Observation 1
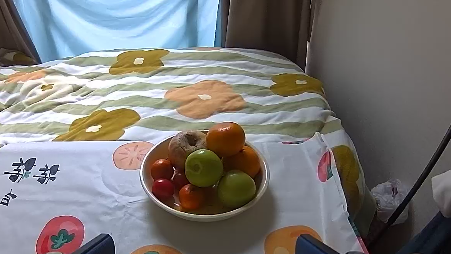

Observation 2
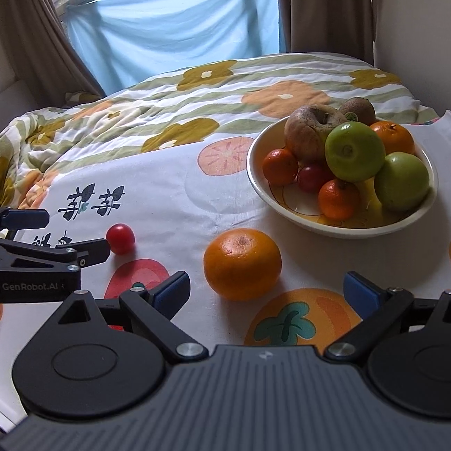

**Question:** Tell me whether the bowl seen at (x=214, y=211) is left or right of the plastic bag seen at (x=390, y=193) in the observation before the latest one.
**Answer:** Left.

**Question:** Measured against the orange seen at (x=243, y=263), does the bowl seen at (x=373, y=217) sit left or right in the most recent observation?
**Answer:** Right.

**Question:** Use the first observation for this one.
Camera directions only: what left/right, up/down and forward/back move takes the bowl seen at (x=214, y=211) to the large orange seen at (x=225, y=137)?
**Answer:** Right by 0.6 in, up by 4.1 in and forward by 0.1 in.

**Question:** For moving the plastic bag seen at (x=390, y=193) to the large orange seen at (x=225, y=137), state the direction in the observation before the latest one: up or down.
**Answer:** Up.

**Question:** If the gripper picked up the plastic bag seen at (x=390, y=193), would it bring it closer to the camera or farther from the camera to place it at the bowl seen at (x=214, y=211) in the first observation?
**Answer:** Closer.

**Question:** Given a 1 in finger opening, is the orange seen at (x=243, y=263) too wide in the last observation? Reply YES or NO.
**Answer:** YES.

